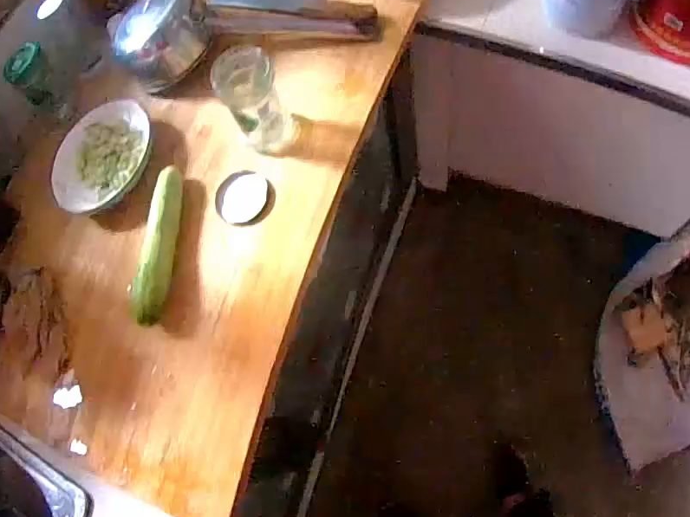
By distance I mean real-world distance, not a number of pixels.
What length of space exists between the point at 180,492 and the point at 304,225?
0.35 metres

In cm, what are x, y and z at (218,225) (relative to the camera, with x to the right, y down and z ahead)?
(-16.2, -4.1, 66.0)

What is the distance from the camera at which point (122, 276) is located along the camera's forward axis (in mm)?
653

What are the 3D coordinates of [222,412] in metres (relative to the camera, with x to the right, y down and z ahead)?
(-0.144, 0.169, 0.574)

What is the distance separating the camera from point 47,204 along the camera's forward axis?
0.69 meters

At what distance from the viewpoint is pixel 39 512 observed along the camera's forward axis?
23.30 inches

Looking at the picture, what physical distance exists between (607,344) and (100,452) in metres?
1.13

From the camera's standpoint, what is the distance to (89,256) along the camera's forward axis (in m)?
0.67

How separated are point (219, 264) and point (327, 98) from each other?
0.26 m

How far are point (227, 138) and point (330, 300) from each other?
43.5 cm

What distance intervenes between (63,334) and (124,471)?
198 millimetres

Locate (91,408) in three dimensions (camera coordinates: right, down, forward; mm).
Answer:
(-334, 182, 608)

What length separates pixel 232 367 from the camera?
59.3cm

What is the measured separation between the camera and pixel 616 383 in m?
1.17

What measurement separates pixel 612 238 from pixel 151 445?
1.16 m

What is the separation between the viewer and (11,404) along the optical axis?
0.62 meters

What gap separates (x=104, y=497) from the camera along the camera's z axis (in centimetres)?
56.9

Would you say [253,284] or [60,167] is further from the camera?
[60,167]

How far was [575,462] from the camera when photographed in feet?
3.75
